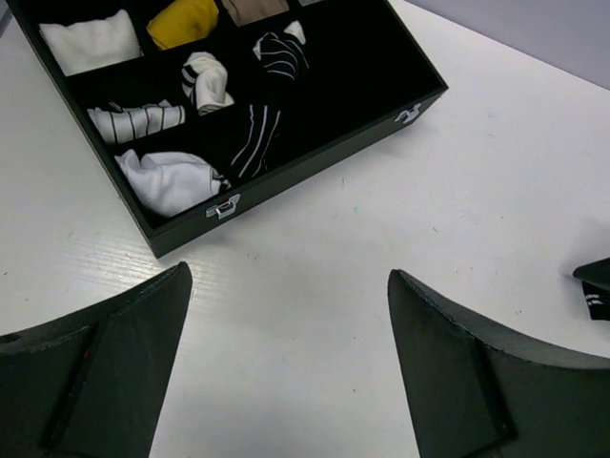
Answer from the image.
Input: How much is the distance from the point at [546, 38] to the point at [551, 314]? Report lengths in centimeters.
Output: 41.2 centimeters
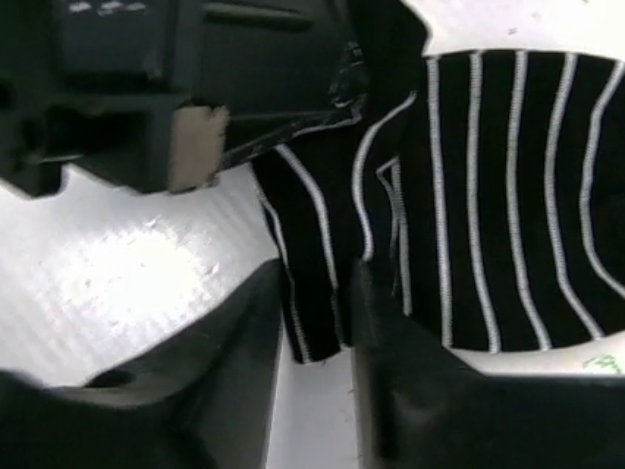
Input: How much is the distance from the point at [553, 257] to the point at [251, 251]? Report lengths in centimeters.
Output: 8.3 centimeters
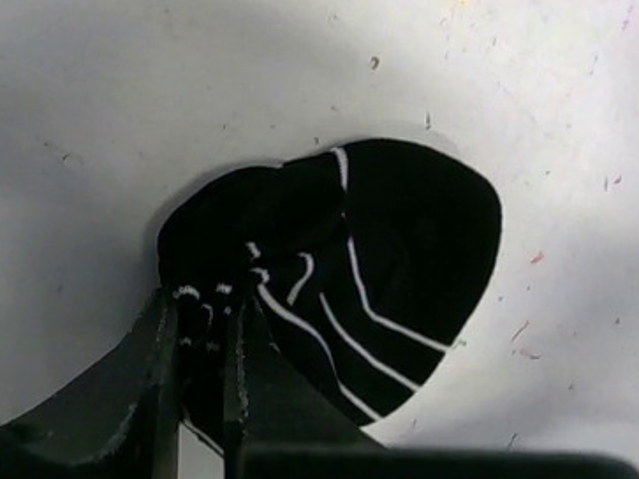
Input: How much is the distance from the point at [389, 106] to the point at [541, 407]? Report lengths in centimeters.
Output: 15.8 centimeters
